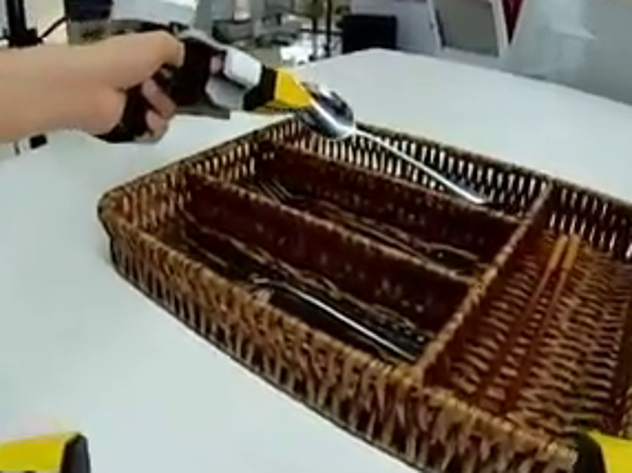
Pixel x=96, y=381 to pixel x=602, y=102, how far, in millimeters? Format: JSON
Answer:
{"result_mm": 998}
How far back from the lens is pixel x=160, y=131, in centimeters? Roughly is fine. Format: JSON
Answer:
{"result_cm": 33}
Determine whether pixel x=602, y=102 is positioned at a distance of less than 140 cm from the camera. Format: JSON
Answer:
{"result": true}
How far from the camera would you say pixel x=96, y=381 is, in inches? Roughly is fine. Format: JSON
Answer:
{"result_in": 9}
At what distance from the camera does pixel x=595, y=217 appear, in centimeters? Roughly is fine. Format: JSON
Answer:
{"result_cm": 33}
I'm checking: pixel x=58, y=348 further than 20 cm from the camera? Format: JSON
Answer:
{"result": true}
